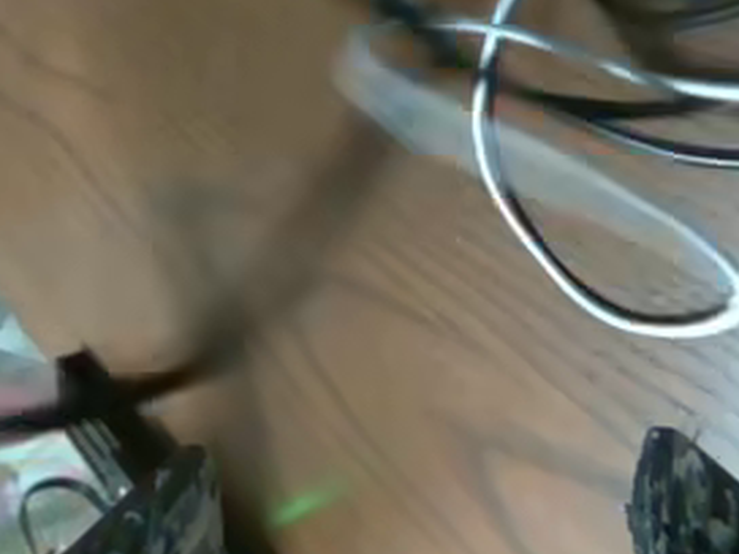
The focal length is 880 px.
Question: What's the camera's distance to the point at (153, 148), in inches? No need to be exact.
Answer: Roughly 17 in.

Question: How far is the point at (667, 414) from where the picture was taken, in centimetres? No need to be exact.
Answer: Roughly 23 cm.

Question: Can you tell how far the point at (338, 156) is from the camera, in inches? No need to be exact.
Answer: Roughly 13 in.

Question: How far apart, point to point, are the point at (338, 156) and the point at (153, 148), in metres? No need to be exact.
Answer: Roughly 0.16 m.

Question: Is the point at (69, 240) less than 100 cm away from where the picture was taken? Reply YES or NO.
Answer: YES.

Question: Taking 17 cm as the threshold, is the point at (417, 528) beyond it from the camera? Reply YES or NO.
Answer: YES.

